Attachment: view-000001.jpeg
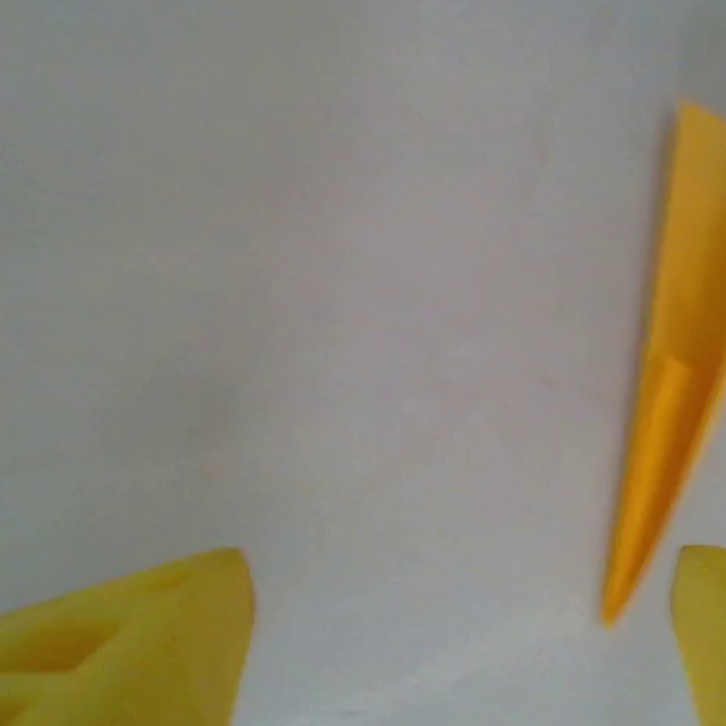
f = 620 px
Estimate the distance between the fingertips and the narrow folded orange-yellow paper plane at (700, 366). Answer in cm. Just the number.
16.6

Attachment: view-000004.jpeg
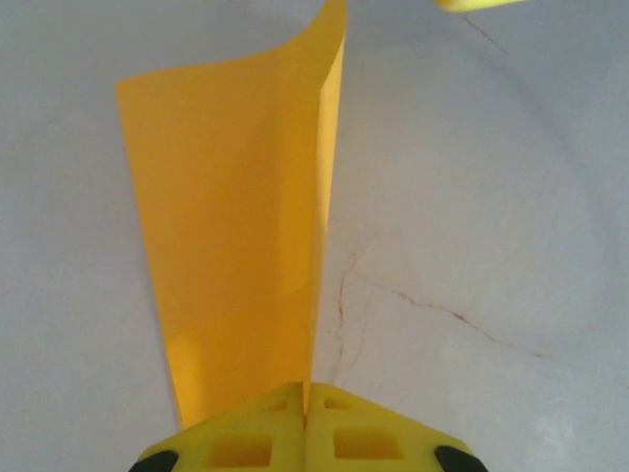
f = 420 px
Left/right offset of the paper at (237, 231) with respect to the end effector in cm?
2.1 to the left

